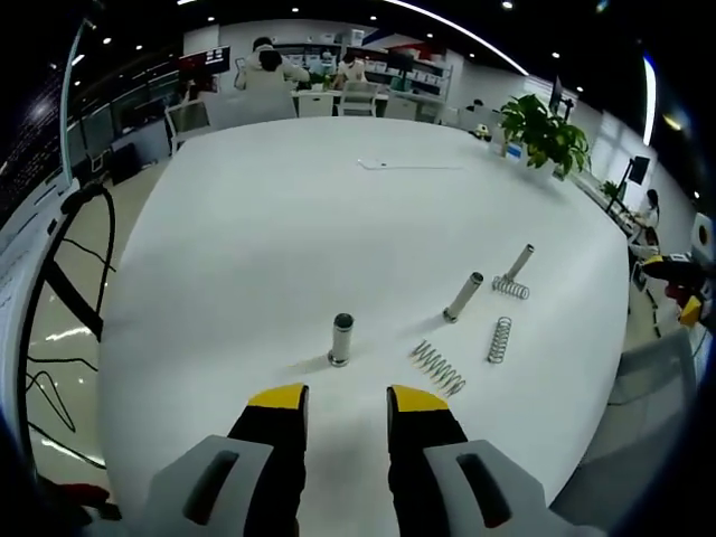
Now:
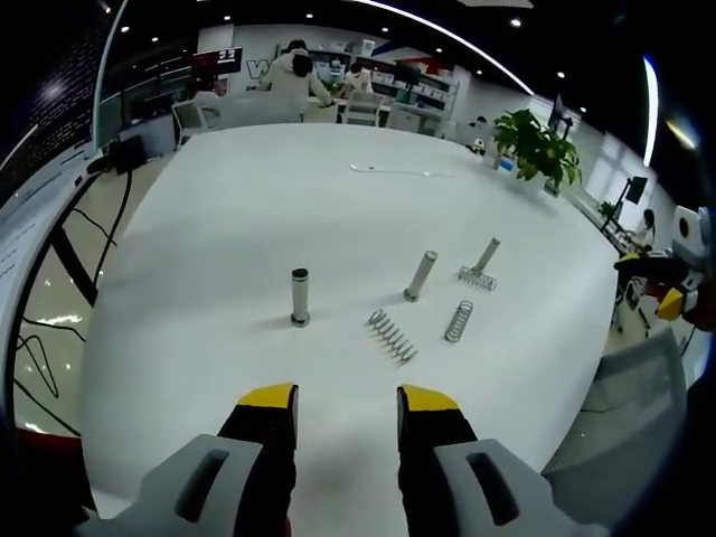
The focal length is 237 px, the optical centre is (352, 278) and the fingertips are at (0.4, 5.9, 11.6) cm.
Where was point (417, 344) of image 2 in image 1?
[461, 372]
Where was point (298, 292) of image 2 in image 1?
[340, 340]
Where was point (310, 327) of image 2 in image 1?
[351, 365]
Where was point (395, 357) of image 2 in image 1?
[443, 388]
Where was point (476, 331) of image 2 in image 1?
[514, 349]
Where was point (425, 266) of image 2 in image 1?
[469, 289]
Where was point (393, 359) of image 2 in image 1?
[441, 390]
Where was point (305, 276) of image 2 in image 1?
[350, 325]
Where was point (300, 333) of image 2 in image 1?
[342, 374]
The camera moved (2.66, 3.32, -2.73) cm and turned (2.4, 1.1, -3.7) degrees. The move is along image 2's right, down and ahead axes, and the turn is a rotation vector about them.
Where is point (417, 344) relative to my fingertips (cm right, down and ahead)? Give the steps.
In image 1: (461, 372)
Lens distortion: too large to triangulate
Depth ≈ 20.1 cm
Right of the camera ≈ 5.8 cm
Down from the camera ≈ 5.9 cm
From the fingertips = (right, down, depth) - fingertips = (5.8, 5.9, 20.1) - (0.4, 5.9, 11.6) = (5.4, 0.0, 8.5) cm
Between the fingers? no
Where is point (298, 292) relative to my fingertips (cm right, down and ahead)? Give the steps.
In image 1: (340, 340)
Lens distortion: small
Corrected for the turn = (340, 340) rotated by (-2.4, -1.1, 3.7) degrees = (331, 350)
Parallax in y = 350 - 292 = 58 px
Pixels from centre = 350 - 278 = 72 px
Depth = (focal length × move down - pixels from centre × move ahead) / parallax = (237 × 3.32 - 72 × (-2.73)) / 58 = (786.84 - (-196.56)) / 58 = 983.4 / 58 = 17.0 cm
Right of the camera = (x - centre x) × depth / focal length = (298 - 352) × 17.0 / 237 = -3.9 cm
Down from the camera = (y - centre y) × depth / focal length = (292 - 278) × 17.0 / 237 = 1.0 cm
From the fingertips = (right, down, depth) - fingertips = (-3.9, 1.0, 17.0) - (0.4, 5.9, 11.6) = (-4.3, -4.9, 5.4) cm
Between the fingers? no
